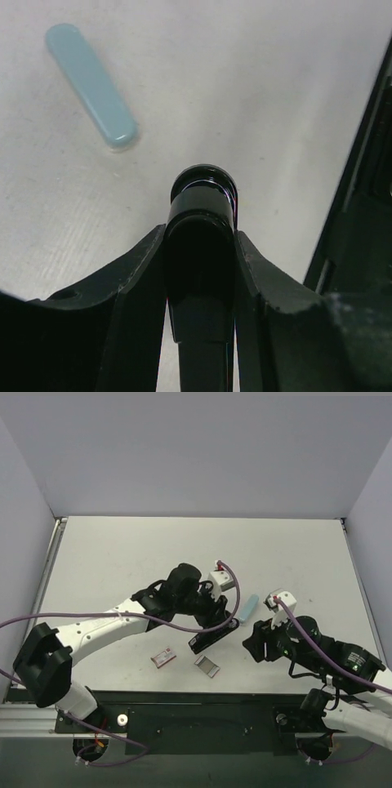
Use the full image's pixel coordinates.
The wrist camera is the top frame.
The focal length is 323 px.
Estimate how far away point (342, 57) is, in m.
0.38
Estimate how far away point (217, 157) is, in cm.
32.4
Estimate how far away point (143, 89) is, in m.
0.31
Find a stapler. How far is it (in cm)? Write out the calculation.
Pixel: (91, 84)
Edge pixels: (55, 25), (130, 143)
Apparent size = sqrt((130 - 55)^2 + (143 - 25)^2) = 140 px
Physical size ≈ 10.6 cm
Distance from the camera = focal length * physical size / apparent size = 323 * 10.6 / 140 = 24.5 cm
